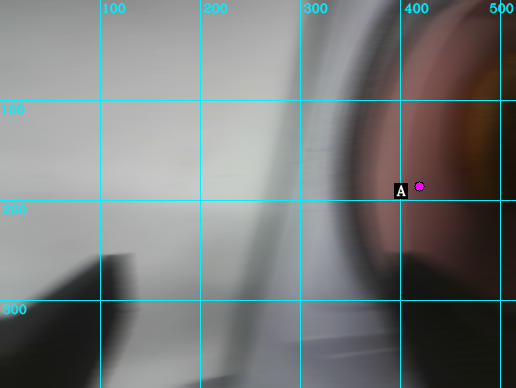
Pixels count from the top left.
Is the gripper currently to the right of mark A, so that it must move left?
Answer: nope
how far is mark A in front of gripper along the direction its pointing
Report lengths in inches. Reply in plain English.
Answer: 5.3 inches or so.
